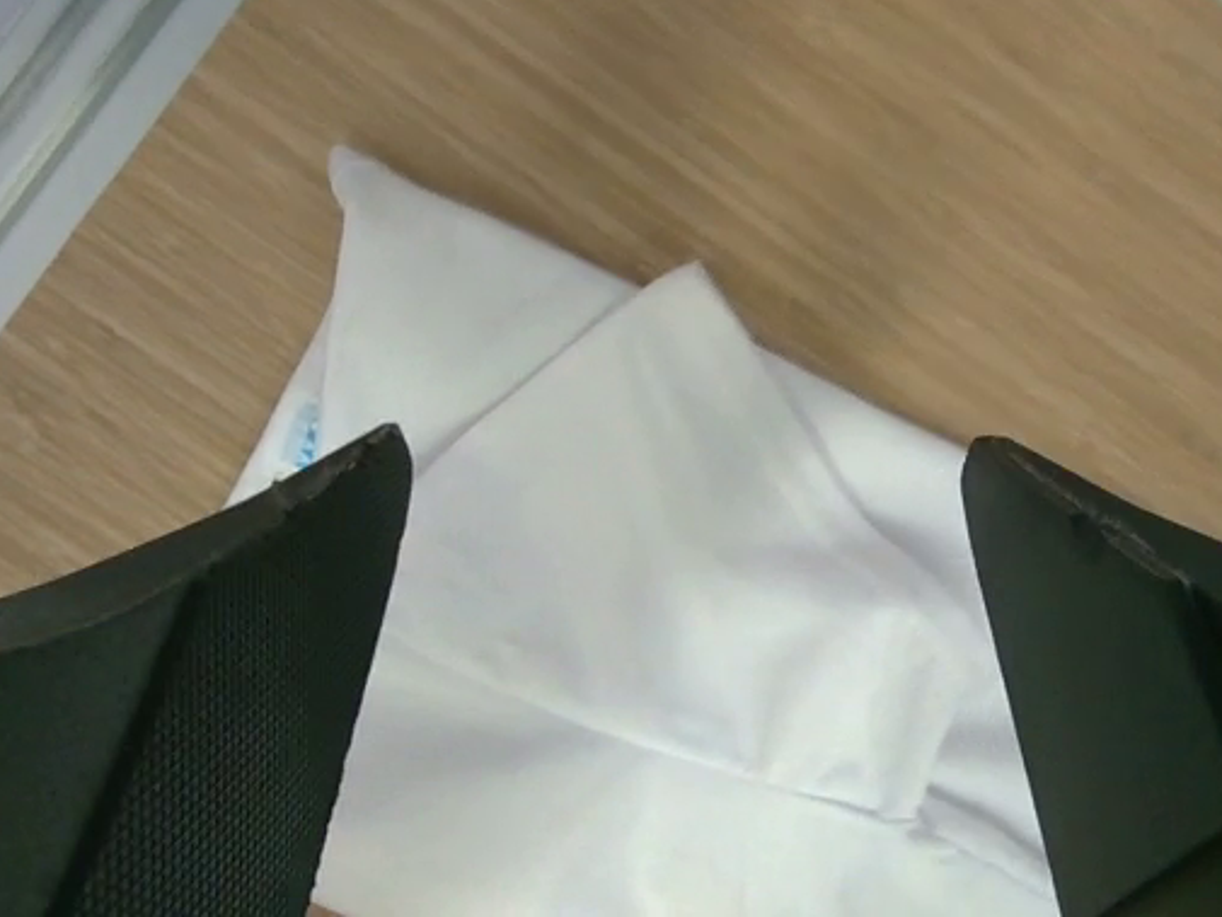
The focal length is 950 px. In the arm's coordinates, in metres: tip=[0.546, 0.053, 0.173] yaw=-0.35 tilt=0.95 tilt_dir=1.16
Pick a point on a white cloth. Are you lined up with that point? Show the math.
White cloth: pixel (683, 676)
Going straight down, the gripper lands at: (660, 434)
Offset right in the image ≈ 0.008 m
Offset up in the image ≈ -0.074 m
Image right, in the arm's axes = (cos(yaw), sin(yaw)) = (cos(-0.35), sin(-0.35)) = (0.939, -0.343)
Image up, in the arm's axes = (-sin(yaw), cos(yaw)) = (0.343, 0.939)
Move = offset right * image right + offset up * image up = 0.008 * (0.939, -0.343) + (-0.074) * (0.343, 0.939) = (-0.018, -0.072) m
New position = tip + move = (0.546, 0.053) + (-0.018, -0.072) = (0.528, -0.019) m
Length of the move = sqrt((-0.018)^2 + (-0.072)^2) = 0.074 m
Lined up (within 0.02 m)? 0.074 >= 0.02, so no
